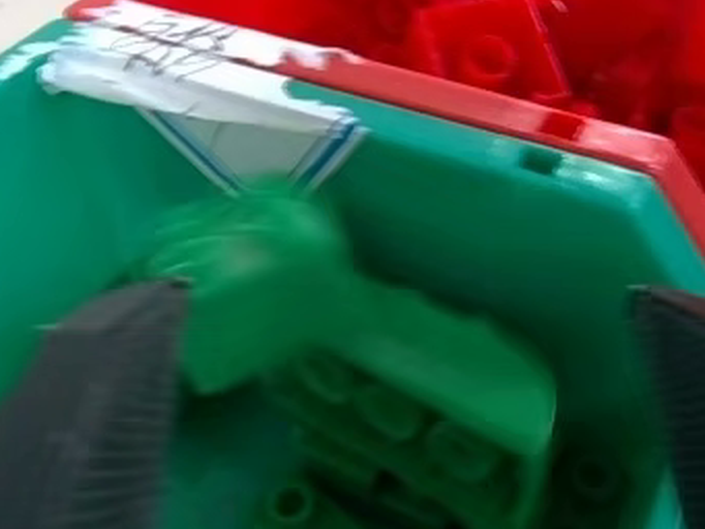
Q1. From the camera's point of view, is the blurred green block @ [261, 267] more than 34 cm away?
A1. no

